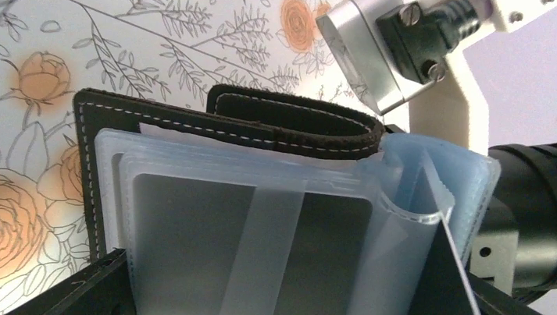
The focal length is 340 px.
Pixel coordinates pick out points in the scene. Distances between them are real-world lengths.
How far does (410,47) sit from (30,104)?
0.133 m

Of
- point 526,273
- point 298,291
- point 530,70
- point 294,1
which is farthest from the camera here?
point 530,70

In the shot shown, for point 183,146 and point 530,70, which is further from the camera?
point 530,70

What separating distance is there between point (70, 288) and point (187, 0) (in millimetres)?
148

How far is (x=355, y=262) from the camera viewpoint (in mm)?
81

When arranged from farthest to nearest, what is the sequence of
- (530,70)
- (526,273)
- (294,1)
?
1. (530,70)
2. (294,1)
3. (526,273)

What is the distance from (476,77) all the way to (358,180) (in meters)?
0.543

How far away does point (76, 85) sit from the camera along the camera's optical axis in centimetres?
13.2

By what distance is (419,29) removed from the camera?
98mm

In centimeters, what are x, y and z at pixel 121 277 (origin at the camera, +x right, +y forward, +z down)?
(-3.9, 8.3, 3.0)

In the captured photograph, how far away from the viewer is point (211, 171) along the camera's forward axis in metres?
0.073

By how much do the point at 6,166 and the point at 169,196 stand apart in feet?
0.268

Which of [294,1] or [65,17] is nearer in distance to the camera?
[65,17]

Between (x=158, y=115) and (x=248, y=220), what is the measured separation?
0.102 ft

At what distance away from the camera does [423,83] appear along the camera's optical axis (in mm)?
106

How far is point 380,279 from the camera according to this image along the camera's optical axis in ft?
0.259

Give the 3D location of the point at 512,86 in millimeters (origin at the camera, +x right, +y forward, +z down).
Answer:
(341, 495, -105)

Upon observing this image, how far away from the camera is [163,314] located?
0.290 feet

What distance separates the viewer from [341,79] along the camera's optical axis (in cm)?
29.5

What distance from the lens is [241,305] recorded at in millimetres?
87

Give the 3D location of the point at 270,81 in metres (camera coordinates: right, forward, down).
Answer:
(-0.005, 0.222, -0.050)

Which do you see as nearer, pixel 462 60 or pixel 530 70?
pixel 462 60

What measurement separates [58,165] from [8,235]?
28 millimetres
